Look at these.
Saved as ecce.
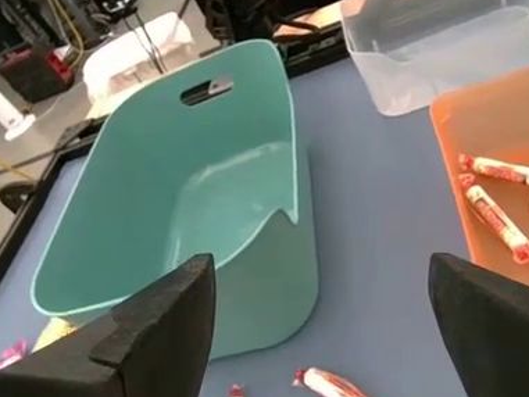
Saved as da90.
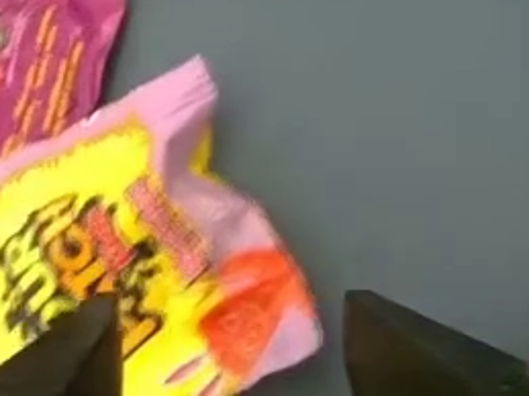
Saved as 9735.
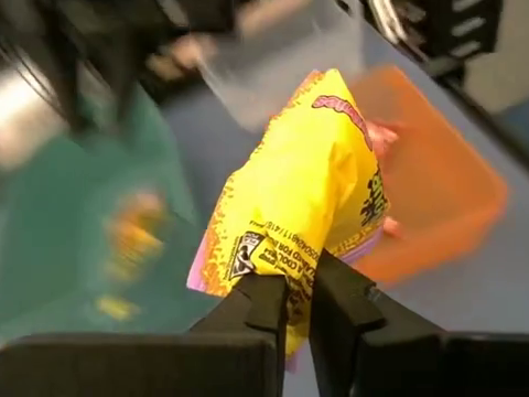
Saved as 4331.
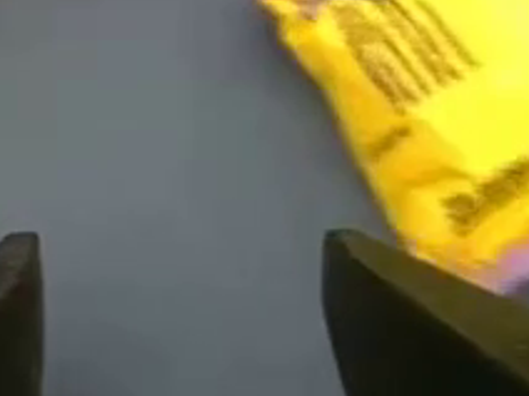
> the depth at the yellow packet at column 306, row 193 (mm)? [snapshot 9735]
Roughly 86 mm.
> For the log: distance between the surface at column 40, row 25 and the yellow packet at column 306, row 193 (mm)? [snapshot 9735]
216 mm
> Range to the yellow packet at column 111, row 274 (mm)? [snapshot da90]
The camera is 135 mm from the yellow packet at column 111, row 274.
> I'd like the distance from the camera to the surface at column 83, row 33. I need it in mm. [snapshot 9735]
Roughly 222 mm from the viewpoint.
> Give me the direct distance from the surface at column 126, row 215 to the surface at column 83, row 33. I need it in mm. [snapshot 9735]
Straight line: 230 mm.
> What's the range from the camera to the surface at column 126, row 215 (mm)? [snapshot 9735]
Maybe 410 mm.
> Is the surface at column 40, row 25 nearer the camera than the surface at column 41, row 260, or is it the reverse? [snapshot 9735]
Should be the surface at column 40, row 25.
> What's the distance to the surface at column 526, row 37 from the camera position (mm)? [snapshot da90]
The camera is 144 mm from the surface at column 526, row 37.
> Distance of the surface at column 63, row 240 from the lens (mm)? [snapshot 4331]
The camera is 133 mm from the surface at column 63, row 240.
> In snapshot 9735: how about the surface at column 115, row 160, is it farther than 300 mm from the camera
yes
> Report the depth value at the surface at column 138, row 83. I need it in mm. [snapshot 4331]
Looks like 144 mm.
